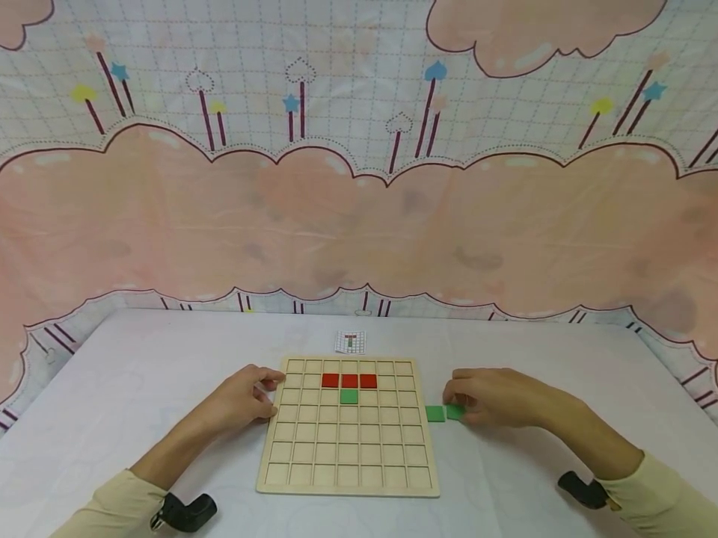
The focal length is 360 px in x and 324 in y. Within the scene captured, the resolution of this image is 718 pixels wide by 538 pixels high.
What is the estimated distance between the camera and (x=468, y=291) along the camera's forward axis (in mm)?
647

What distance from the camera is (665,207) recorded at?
20.60 inches

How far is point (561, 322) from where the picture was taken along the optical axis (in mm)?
688

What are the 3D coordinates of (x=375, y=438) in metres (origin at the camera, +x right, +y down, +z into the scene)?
(0.022, 0.256, 0.490)

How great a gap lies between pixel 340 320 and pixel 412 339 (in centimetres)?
14.1

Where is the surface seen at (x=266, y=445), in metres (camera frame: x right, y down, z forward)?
(-0.125, 0.262, 0.475)

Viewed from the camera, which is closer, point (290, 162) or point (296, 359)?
point (290, 162)

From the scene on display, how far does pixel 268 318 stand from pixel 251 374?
20.3cm

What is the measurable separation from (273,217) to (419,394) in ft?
1.22

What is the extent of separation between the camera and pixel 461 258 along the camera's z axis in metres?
0.59

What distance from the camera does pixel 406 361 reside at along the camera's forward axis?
0.60 meters

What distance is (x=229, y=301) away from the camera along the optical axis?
67.1cm

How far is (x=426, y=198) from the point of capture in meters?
0.51

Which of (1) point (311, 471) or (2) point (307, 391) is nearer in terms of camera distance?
(1) point (311, 471)

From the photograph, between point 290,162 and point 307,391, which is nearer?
point 290,162

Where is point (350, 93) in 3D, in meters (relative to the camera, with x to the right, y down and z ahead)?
(-0.011, -0.227, 0.418)

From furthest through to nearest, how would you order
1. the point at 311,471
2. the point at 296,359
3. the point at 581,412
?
1. the point at 296,359
2. the point at 311,471
3. the point at 581,412

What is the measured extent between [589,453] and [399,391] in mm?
245

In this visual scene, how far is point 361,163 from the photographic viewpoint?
468 millimetres

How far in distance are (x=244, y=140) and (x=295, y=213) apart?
132 mm

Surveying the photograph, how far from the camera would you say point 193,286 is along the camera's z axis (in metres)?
0.65

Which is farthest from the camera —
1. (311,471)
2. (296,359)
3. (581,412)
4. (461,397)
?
(296,359)

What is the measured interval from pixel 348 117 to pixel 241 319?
449 millimetres
